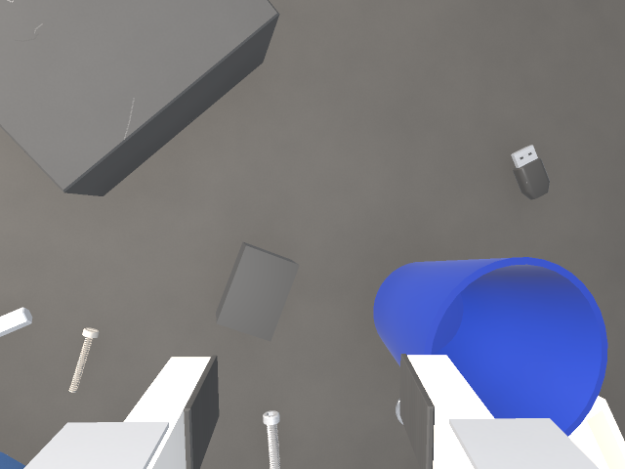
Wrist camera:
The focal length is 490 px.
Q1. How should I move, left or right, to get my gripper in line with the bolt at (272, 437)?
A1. left

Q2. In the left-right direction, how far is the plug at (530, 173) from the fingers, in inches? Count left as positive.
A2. -5.2

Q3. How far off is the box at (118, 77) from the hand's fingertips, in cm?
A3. 13.5

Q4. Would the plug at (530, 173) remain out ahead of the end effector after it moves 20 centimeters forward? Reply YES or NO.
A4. NO

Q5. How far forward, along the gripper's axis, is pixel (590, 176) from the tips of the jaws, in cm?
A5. 17.1

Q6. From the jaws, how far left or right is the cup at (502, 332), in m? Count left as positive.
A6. -0.103

